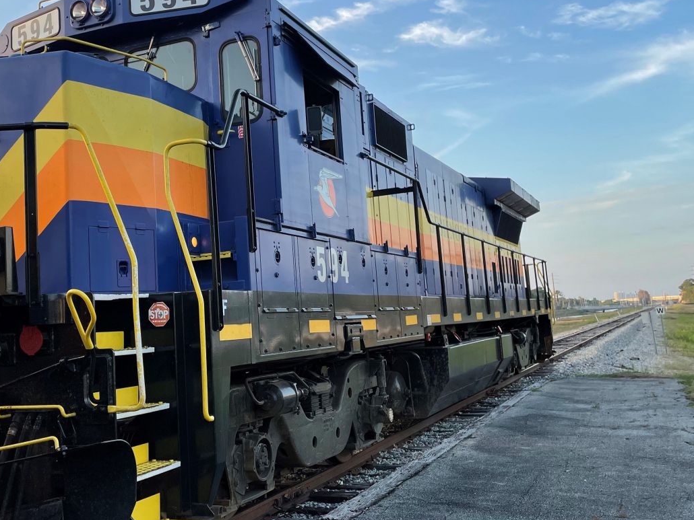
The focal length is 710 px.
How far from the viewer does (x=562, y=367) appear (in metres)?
16.3

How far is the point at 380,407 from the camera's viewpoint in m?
7.16

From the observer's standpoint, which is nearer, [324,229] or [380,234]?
[324,229]

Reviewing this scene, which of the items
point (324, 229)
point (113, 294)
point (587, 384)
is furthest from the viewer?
point (587, 384)

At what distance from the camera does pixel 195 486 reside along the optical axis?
13.1ft

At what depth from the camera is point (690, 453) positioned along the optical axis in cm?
672

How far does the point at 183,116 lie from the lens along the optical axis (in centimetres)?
475

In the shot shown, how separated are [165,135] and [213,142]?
492 millimetres

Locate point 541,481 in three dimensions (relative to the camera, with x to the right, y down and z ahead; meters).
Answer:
(1.51, 1.74, 5.87)

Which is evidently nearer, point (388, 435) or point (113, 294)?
point (113, 294)

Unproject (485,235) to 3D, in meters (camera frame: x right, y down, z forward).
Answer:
(2.60, -0.47, 13.88)

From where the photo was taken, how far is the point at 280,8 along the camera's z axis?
5.16 meters

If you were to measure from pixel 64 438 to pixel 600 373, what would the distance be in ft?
41.8

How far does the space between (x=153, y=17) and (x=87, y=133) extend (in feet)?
5.27

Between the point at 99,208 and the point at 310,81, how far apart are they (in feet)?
8.35

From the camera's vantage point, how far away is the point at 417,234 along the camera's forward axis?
8151 millimetres

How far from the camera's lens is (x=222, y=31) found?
511 centimetres

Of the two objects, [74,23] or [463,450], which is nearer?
[74,23]

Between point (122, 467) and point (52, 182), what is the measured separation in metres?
1.67

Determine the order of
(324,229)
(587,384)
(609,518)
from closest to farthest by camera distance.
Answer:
1. (609,518)
2. (324,229)
3. (587,384)

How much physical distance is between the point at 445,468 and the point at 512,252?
30.9 feet

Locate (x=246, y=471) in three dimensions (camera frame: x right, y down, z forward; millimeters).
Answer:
(-669, 1393, 4709)

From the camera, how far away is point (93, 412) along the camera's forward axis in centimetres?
334
